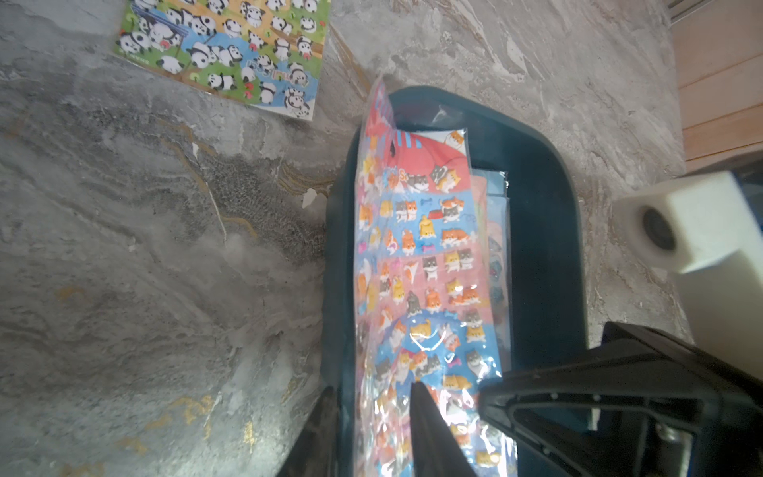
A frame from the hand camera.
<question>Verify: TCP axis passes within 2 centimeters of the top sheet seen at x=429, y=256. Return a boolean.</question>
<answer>False</answer>
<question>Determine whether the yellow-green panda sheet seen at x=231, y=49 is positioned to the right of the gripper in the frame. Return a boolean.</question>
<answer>False</answer>
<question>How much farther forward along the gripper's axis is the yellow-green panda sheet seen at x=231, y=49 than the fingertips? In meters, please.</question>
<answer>Roughly 0.117 meters.</answer>
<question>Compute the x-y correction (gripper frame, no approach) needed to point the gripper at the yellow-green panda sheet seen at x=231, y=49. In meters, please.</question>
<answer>It's 0.080 meters left and 0.111 meters up in the gripper's frame.</answer>
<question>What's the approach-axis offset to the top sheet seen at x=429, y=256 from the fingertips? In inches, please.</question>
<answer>Something like 2.6 inches.</answer>
